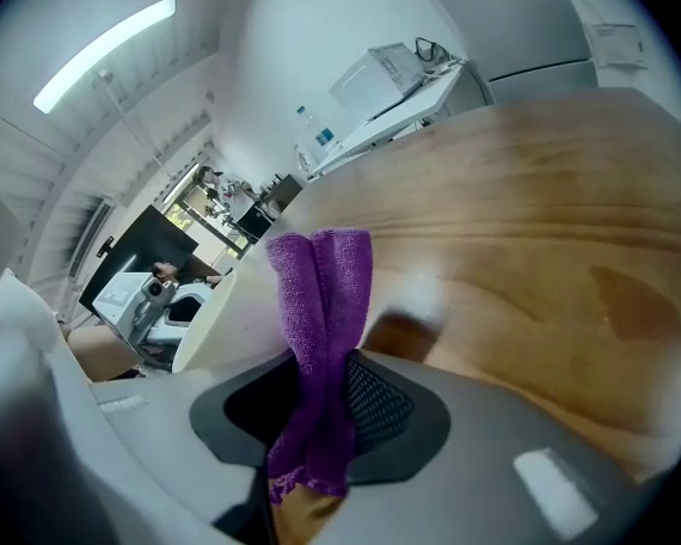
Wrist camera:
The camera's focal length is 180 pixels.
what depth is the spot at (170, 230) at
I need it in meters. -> It's roughly 1.401 meters from the lens.
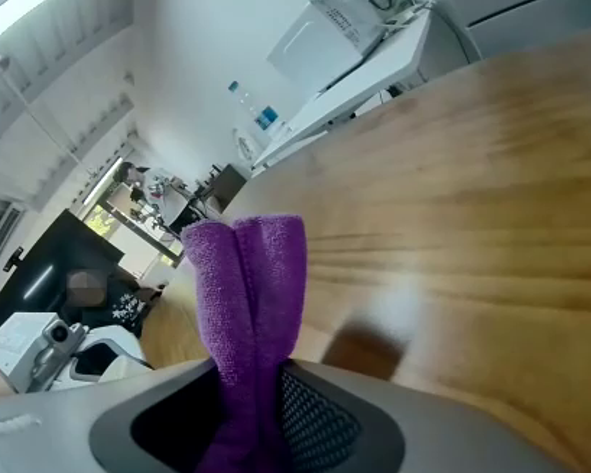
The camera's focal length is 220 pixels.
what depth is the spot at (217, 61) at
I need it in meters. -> It's roughly 1.755 meters from the lens.
